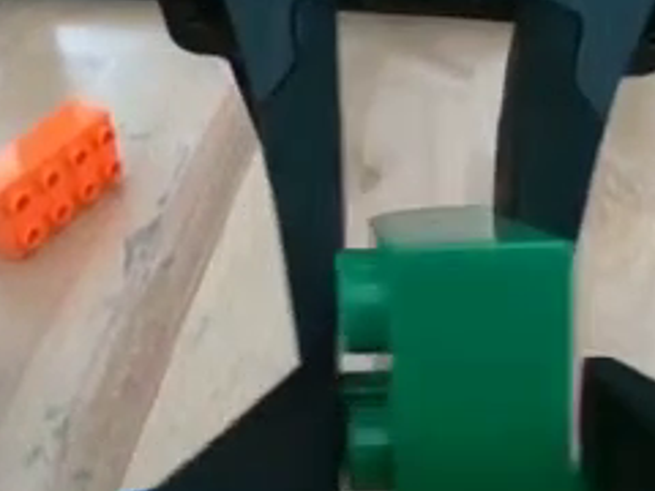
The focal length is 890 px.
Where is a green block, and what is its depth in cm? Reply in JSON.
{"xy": [459, 287], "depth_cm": 8.9}
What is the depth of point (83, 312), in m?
0.312
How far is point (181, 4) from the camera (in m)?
0.125
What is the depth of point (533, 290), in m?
0.088
